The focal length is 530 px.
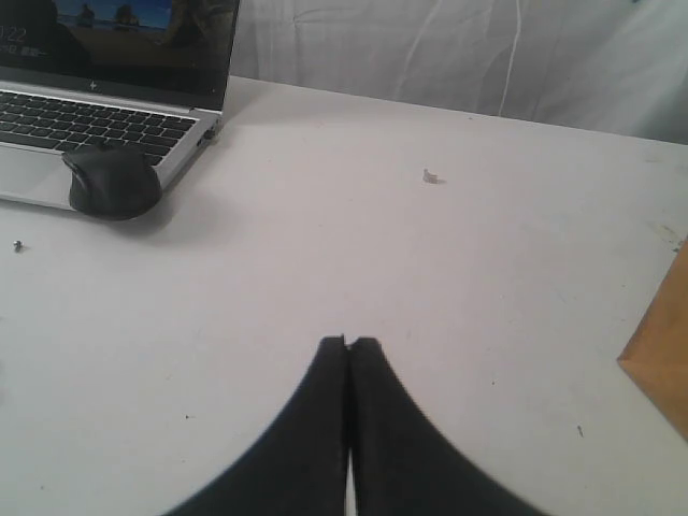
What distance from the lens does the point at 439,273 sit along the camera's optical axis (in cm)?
41.8

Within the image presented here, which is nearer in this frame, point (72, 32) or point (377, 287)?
point (377, 287)

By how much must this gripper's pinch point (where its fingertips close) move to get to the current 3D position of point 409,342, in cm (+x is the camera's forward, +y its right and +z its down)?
(23.8, 4.4, 4.1)

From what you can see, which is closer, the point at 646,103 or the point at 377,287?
the point at 377,287

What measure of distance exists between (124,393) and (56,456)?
4.5cm

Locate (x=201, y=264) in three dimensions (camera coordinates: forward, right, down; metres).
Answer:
(0.400, -0.106, 0.023)

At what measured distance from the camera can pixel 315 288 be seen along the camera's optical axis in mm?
391

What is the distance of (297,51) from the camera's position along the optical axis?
2.559ft

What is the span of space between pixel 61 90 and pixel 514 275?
0.502m

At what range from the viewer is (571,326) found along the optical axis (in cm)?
38.6

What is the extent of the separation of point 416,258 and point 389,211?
0.219 ft

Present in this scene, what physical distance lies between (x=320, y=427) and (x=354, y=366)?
0.021 m

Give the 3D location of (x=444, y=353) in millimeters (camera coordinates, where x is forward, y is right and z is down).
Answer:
(353, 68, 79)

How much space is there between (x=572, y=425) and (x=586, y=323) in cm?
9.6

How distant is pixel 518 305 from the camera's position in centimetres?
39.7

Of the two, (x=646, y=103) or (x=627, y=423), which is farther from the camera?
(x=646, y=103)

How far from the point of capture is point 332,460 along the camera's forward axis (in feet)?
0.234

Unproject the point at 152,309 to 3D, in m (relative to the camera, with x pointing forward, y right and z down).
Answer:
(0.360, -0.129, 0.051)

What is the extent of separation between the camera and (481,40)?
0.710 metres

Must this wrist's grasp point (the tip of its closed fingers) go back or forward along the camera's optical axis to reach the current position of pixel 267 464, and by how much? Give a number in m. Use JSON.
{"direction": "back", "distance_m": 0.050}

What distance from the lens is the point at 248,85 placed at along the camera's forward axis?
0.681 meters

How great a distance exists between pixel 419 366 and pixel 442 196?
0.211m

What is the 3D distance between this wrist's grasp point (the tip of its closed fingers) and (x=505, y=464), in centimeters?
21.6

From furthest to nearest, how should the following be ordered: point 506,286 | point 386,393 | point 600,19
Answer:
1. point 600,19
2. point 506,286
3. point 386,393

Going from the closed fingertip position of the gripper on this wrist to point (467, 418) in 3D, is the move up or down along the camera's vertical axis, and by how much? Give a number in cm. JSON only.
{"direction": "down", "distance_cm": 7.7}

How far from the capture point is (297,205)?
0.475 metres

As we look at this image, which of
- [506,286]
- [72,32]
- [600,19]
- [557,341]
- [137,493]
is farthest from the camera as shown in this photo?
[600,19]
